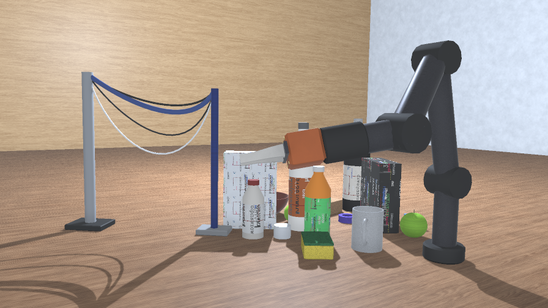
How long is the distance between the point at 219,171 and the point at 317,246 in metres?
1.499

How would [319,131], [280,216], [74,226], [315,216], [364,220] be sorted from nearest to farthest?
[319,131]
[364,220]
[315,216]
[74,226]
[280,216]

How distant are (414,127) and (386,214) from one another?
0.526 m

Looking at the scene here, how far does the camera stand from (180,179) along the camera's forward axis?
2.179 metres

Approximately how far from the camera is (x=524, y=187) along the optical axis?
211.5 centimetres

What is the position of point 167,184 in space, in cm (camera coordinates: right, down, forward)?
(-46.9, 13.4, 203.3)

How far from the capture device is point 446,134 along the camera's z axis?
0.998m

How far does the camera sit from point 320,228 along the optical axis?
116.2cm

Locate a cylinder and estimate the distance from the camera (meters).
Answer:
(282,231), 1.195 meters

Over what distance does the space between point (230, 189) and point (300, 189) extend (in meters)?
0.196

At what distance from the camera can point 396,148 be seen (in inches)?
31.74

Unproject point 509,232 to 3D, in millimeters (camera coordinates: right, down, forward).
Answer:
(669, 223, 1305)

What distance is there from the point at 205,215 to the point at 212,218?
0.223 metres

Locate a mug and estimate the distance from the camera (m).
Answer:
(367, 229), 1.090 m

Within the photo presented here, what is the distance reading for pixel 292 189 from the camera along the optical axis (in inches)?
50.39

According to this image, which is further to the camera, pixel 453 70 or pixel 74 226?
pixel 74 226

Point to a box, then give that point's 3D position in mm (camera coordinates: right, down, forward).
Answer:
(382, 189), at (297, 98, 1258)

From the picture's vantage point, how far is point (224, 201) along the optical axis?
1288mm

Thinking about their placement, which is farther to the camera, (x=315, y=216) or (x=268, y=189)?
(x=268, y=189)

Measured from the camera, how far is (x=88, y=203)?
1.269m
